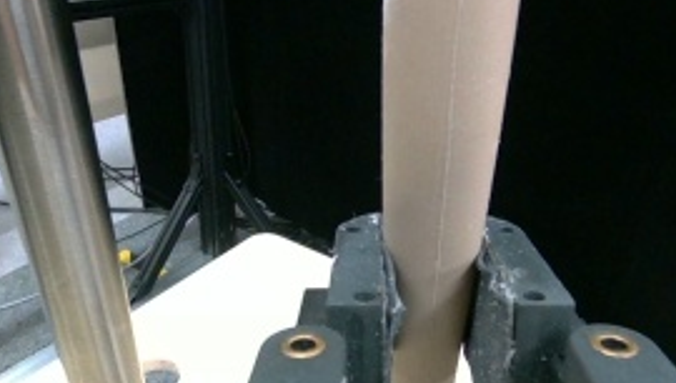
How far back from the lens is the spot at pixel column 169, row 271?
164.4 cm
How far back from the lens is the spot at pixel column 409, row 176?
8.4 cm
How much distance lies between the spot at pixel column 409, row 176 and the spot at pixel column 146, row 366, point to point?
49.1 cm
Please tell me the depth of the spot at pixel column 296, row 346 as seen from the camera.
7.0 cm
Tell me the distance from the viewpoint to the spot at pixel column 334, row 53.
124.5 cm
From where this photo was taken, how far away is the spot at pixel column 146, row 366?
50.7 cm
